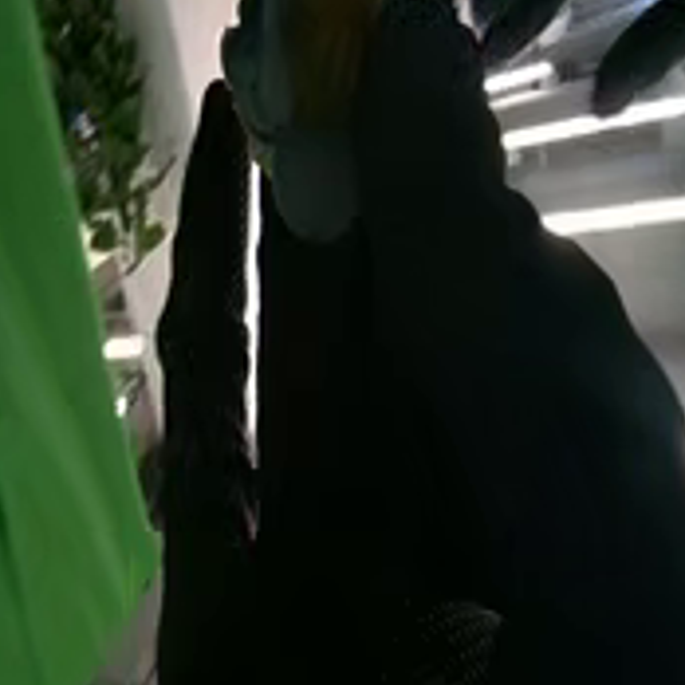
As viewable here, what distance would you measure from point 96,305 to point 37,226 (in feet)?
0.684

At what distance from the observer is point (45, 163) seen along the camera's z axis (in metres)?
1.266

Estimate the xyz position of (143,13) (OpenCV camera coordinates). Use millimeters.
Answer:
(-1359, -1264, 2959)

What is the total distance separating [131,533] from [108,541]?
7.9cm

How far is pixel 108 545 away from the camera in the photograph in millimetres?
1432

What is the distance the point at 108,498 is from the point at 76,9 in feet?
7.173

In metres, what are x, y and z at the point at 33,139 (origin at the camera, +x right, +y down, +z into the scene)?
(-0.896, -0.331, 1.239)

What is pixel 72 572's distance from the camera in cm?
135.1

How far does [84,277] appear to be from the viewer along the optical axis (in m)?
1.346

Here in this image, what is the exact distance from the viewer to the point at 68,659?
1343 mm

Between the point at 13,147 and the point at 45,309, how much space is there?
0.264 meters

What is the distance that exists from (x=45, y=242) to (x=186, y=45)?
2.069 metres

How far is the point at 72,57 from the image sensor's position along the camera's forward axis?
8.858 ft

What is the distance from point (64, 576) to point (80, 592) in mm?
62

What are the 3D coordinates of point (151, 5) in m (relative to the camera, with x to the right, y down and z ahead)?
(-1.294, -1.283, 2.935)

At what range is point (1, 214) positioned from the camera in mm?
1163

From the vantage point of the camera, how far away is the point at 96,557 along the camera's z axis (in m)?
1.405

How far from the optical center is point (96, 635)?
1.416m
